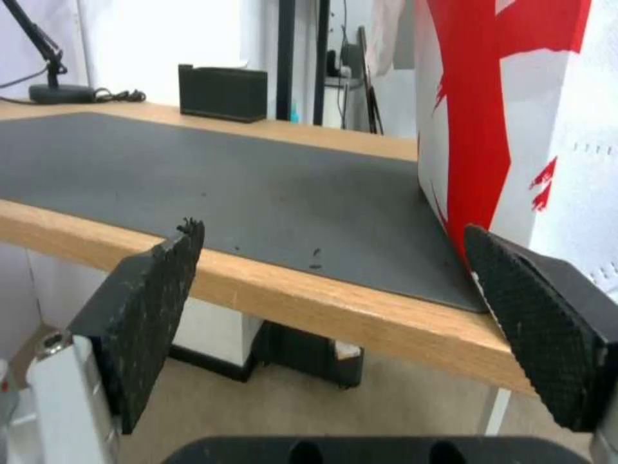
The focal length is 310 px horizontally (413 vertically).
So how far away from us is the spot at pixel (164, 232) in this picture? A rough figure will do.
31 centimetres
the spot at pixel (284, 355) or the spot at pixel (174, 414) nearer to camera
The spot at pixel (174, 414)
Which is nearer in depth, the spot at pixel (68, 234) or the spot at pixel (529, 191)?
The spot at pixel (529, 191)
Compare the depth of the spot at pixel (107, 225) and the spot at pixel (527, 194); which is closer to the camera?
The spot at pixel (527, 194)
